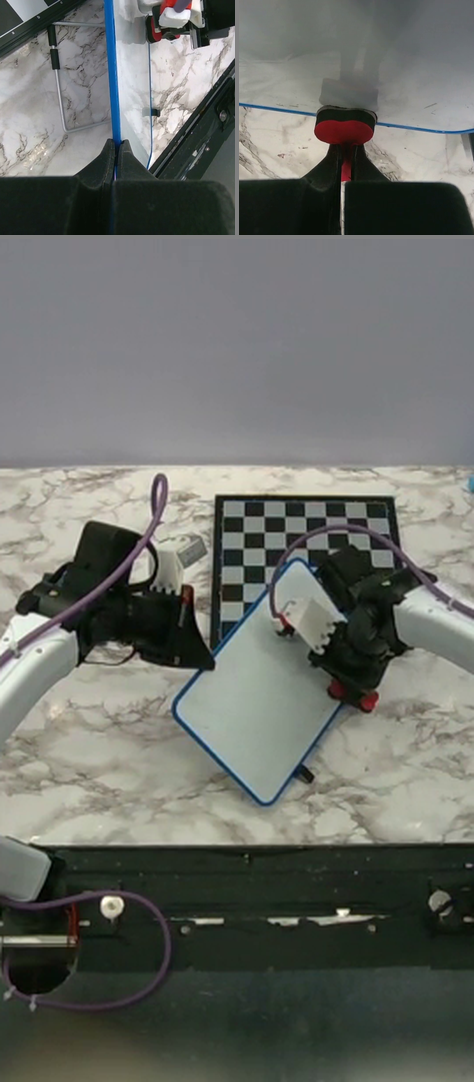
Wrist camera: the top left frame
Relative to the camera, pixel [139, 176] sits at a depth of 7.9 cm.
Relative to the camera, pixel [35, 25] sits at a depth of 23.1 cm.
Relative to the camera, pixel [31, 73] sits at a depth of 25.3 cm.
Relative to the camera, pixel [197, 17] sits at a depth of 17.9 cm.
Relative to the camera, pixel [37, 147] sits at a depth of 26.7 cm.
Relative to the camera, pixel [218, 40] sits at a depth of 45.0 cm.
